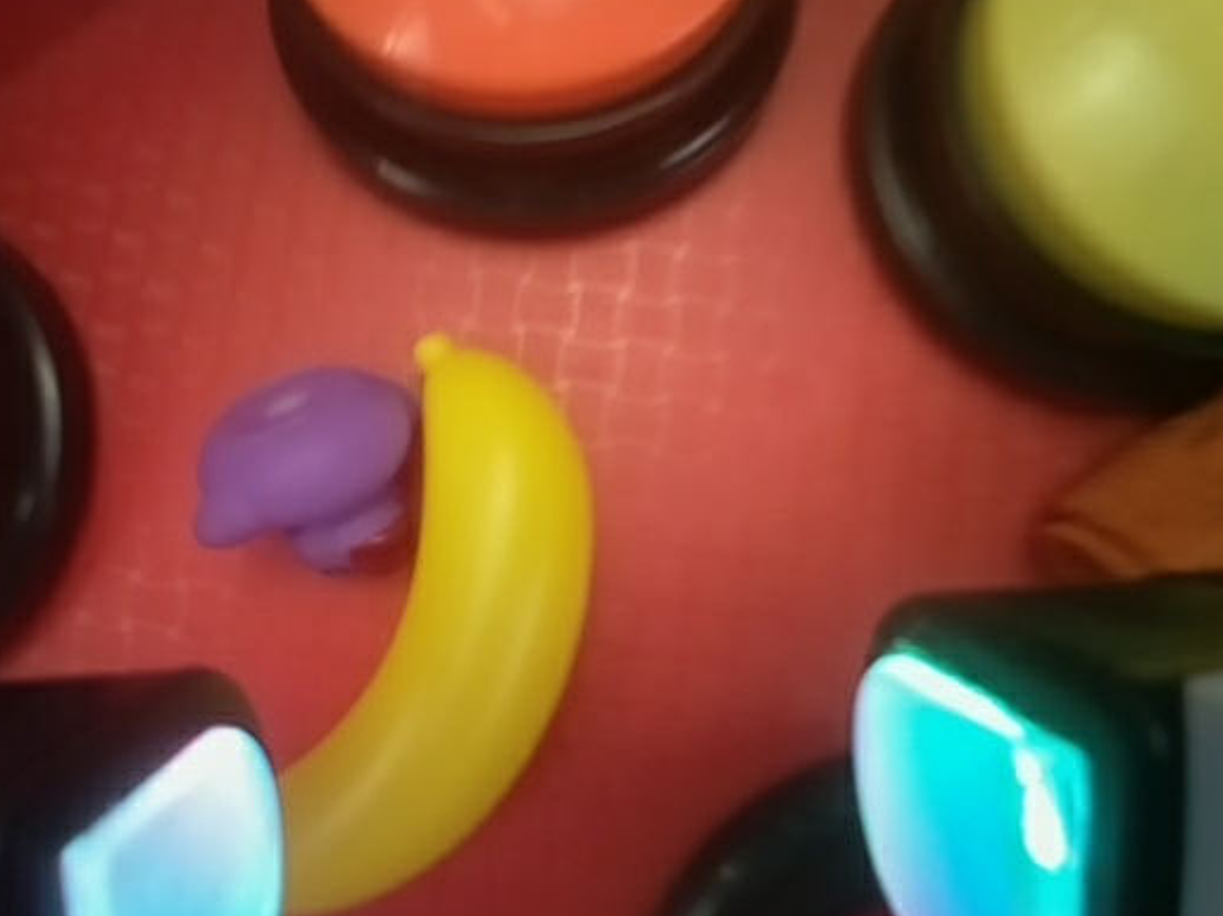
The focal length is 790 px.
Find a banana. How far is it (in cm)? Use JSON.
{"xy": [462, 605], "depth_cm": 10.4}
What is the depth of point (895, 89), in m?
0.116
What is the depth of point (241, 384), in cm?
12.6
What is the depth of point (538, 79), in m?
0.100
